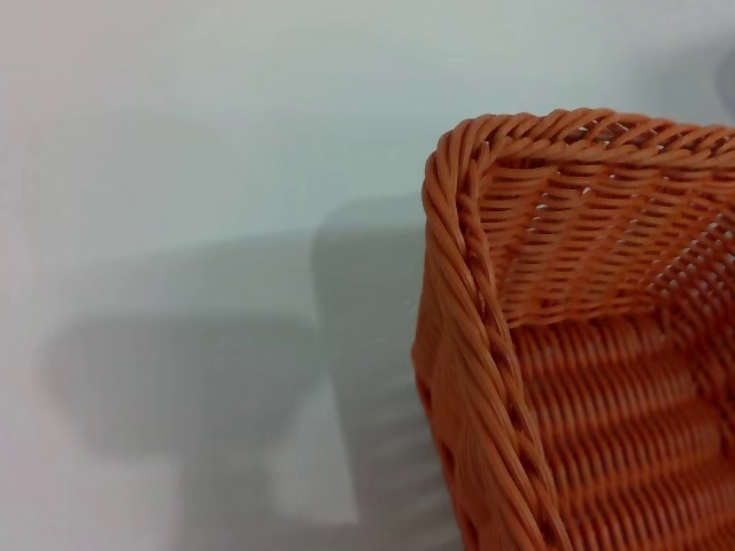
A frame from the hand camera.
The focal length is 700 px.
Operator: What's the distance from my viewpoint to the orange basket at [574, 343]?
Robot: about 12.0 in
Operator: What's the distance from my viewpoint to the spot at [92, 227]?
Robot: about 11.7 in
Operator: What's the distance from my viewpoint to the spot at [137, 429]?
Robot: about 10.3 in
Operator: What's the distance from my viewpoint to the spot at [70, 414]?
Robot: about 10.2 in
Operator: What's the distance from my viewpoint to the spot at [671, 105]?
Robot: about 15.4 in
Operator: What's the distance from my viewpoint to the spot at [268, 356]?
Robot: about 11.2 in
